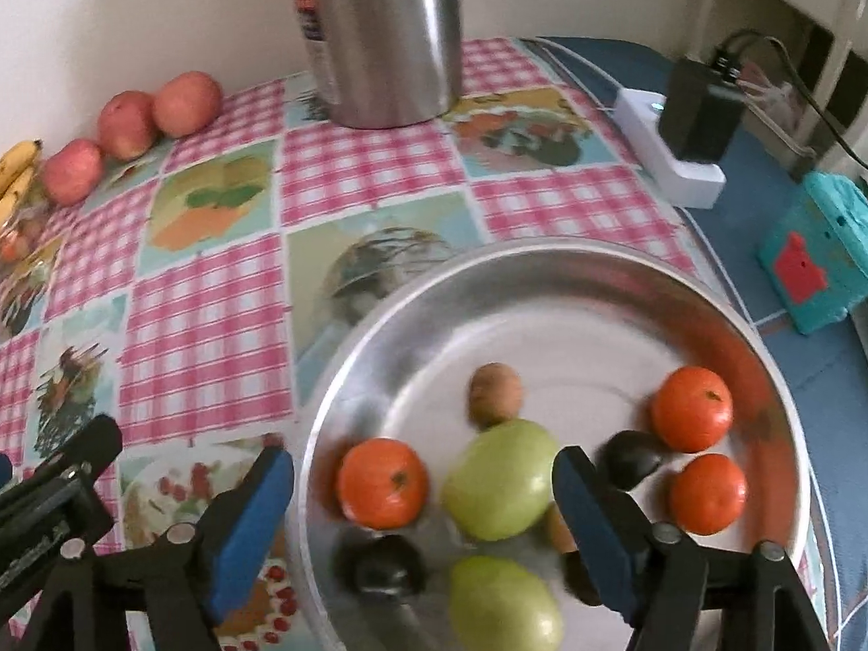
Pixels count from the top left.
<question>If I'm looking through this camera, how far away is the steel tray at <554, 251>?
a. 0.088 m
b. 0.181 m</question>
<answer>b</answer>
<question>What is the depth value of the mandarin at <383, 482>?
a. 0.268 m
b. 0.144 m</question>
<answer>b</answer>
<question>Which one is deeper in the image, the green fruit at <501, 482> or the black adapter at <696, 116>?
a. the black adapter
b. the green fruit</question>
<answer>a</answer>
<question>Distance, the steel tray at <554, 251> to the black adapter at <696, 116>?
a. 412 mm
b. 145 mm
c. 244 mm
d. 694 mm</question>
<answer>b</answer>
